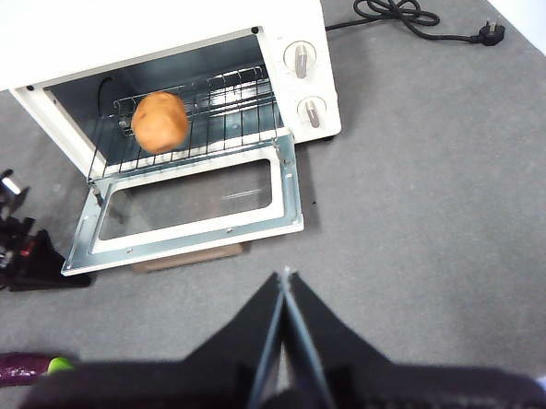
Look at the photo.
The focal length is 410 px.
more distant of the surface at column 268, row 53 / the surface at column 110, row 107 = The surface at column 110, row 107
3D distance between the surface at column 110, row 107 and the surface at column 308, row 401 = 621 mm
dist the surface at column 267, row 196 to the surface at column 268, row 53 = 182 mm
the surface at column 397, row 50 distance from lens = 683 mm
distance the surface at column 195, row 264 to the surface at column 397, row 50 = 477 mm
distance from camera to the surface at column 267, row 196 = 553 mm
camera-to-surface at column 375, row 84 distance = 642 mm
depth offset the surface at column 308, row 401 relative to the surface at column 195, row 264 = -424 mm
